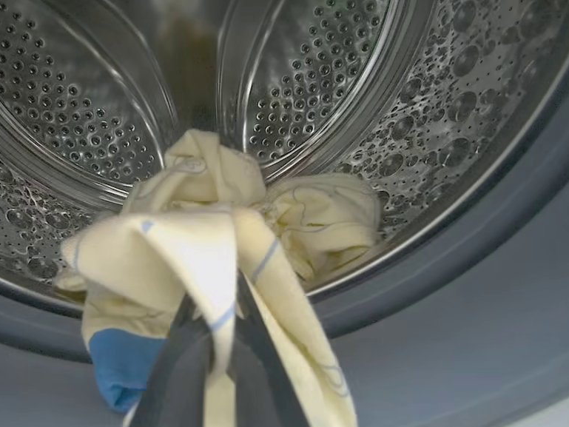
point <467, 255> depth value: 0.183 meters
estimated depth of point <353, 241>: 0.234 meters
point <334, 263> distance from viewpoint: 0.234 meters
